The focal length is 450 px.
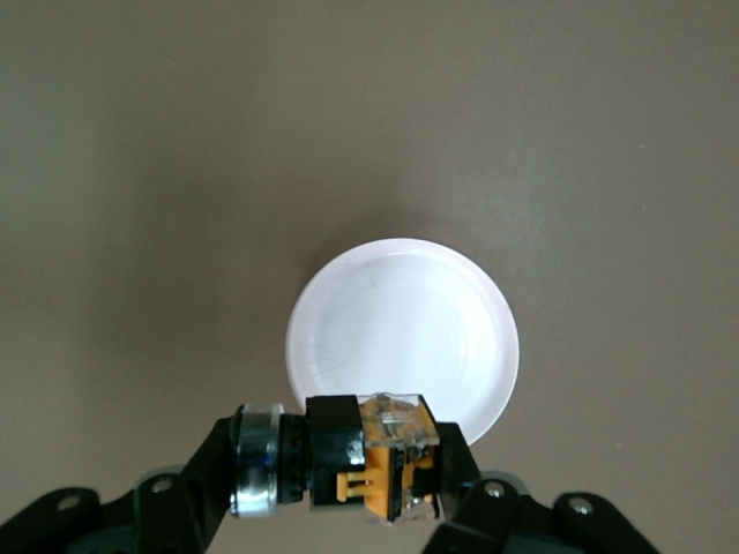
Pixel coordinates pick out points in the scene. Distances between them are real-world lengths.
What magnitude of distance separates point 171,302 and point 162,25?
0.770ft

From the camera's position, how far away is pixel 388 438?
13.5cm

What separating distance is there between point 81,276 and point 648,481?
1.702ft

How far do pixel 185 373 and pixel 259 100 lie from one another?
9.64 inches

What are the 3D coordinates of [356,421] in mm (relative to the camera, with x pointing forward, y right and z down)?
(138, -5, 44)

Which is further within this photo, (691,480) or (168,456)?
(168,456)

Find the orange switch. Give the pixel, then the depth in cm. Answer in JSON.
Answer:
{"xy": [381, 459], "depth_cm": 13.1}

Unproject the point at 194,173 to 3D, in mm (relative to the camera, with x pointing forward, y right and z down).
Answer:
(380, -152, -90)

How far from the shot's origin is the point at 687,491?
361mm

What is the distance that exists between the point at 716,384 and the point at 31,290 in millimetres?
593

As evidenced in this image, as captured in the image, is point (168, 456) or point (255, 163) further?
point (168, 456)

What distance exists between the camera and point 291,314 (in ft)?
1.253

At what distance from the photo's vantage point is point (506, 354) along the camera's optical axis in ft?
1.165

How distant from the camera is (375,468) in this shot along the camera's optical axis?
5.18 inches

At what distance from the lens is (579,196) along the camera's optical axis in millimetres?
350

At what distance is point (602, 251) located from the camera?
0.352 metres

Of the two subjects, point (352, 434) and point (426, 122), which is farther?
point (426, 122)

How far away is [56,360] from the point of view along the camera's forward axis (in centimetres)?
41.0

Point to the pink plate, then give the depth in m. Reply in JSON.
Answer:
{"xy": [402, 338], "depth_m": 0.371}
